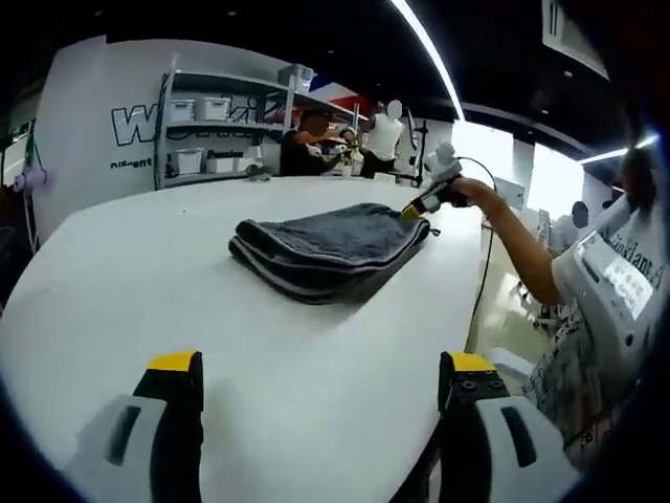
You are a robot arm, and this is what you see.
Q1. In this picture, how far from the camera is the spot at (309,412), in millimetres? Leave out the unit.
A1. 106

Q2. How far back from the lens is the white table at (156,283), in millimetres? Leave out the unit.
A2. 191

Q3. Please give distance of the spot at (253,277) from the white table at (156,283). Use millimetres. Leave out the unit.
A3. 120

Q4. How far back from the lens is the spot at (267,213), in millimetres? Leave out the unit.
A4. 485

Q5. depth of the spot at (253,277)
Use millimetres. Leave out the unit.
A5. 240

